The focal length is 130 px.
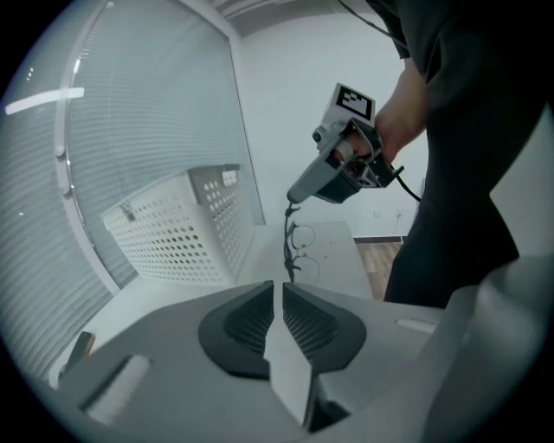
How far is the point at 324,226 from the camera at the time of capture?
0.383m

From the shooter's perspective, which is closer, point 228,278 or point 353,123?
point 353,123

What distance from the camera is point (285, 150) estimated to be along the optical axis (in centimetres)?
102.9

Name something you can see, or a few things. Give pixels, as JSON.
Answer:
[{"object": "glasses", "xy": [294, 247]}]

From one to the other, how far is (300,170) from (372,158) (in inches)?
39.78

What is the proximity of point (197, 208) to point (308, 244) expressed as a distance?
254 mm

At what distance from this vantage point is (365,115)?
4.85 inches

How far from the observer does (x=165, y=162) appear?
1.341 ft

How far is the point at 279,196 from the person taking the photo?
1210 mm

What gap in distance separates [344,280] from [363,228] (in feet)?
4.513

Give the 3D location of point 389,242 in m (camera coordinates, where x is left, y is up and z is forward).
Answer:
(-1.374, -0.281, 1.311)

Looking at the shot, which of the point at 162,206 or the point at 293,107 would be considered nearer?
the point at 162,206

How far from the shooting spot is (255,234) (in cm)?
41.5

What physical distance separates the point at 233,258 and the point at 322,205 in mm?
1123

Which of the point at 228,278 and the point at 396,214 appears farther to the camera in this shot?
the point at 396,214

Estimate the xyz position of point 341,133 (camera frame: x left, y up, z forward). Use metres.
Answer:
(-0.081, 0.110, 0.138)

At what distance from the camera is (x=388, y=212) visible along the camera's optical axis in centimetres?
116.0

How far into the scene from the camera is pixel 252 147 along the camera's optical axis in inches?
41.01
